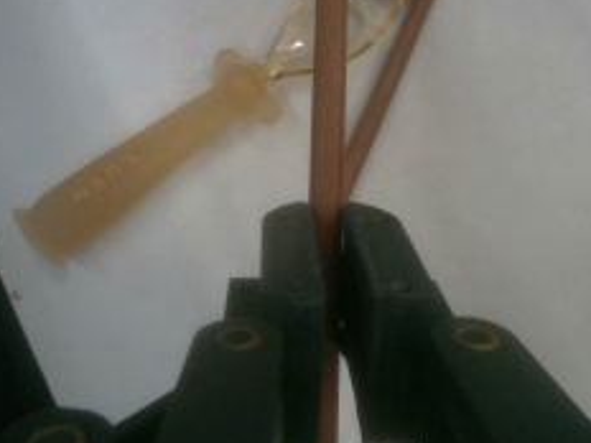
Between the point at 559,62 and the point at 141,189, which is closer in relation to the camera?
the point at 141,189

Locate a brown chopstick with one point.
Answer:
(329, 57)

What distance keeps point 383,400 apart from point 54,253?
110 mm

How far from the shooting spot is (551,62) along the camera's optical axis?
6.94 inches

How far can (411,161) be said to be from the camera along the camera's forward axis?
0.171 meters

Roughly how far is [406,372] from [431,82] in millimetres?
123

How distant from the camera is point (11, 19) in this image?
0.167m

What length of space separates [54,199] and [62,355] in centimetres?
4.8

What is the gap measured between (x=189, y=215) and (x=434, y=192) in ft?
0.245

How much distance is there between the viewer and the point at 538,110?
6.89 inches

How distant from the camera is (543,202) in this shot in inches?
6.82

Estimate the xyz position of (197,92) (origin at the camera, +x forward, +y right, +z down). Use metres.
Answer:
(0.169, -0.030, -0.040)

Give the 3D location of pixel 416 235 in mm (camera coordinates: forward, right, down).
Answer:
(170, 37, 4)

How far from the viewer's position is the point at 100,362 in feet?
0.530

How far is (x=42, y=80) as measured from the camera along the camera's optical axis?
0.166 metres

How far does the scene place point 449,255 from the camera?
170 millimetres
